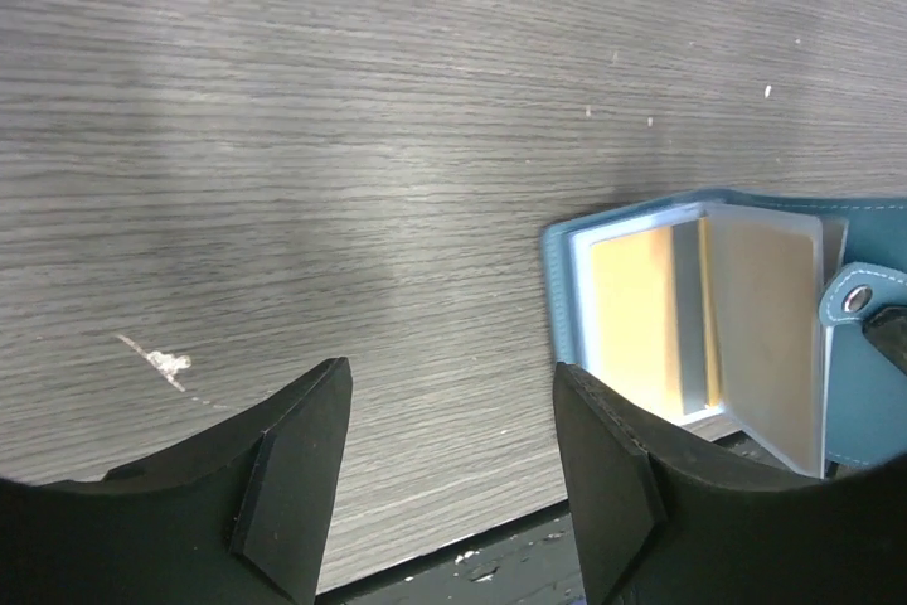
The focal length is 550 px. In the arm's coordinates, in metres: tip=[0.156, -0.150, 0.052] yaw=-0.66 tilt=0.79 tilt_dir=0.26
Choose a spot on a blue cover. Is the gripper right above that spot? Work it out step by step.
Blue cover: at (902, 236)
Spot straight below the gripper: (383, 329)
Error right in the picture ≈ 0.130 m
Error up in the picture ≈ 0.034 m
Picture right, in the arm's axes = (cos(yaw), sin(yaw)) = (cos(-0.66), sin(-0.66)) = (0.790, -0.613)
Picture up, in the arm's axes = (-sin(yaw), cos(yaw)) = (0.613, 0.790)
Move = error right · picture right + error up · picture up = 0.130 · (0.790, -0.613) + 0.034 · (0.613, 0.790) = (0.124, -0.053) m
New position = tip + move = (0.156, -0.150) + (0.124, -0.053) = (0.280, -0.203) m
Length of the move = √(0.124² + (-0.053)²) = 0.135 m
Lined up (within 0.02 m)? 0.135 ≥ 0.02, so no
